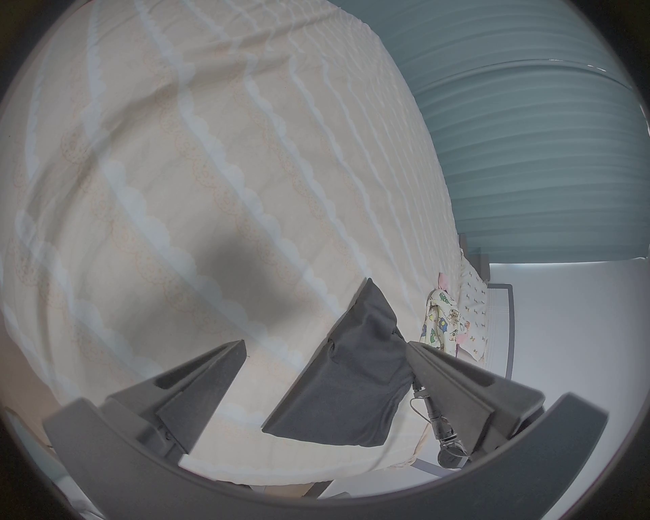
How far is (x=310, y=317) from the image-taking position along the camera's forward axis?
18.6 cm

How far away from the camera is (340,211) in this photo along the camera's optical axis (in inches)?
8.65

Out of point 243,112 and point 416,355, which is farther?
point 243,112

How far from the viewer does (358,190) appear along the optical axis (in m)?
0.25

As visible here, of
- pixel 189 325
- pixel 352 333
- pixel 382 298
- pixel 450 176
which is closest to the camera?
pixel 189 325

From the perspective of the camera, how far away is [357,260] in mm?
242

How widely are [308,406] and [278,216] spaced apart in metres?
0.21

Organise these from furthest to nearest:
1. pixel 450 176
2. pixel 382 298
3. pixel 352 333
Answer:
pixel 450 176
pixel 382 298
pixel 352 333

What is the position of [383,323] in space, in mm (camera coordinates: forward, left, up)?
(222, -80, -86)

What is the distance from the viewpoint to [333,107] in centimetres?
21.8

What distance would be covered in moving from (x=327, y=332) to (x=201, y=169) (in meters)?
0.21

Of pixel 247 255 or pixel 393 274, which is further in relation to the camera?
pixel 393 274

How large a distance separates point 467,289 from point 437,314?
800 millimetres

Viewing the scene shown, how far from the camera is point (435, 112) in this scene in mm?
893

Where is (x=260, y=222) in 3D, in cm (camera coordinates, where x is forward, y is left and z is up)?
(15.1, 5.7, 3.3)

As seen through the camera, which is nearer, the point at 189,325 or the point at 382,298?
the point at 189,325

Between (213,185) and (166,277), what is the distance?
0.08 metres

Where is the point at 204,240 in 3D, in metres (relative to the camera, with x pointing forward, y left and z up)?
(0.118, 0.091, 0.015)

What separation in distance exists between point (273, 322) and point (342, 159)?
22.3 centimetres

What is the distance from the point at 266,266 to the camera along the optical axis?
6.07 inches

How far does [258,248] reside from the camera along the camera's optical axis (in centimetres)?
14.9

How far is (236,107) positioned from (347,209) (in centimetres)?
17.5

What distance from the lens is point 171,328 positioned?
96 mm
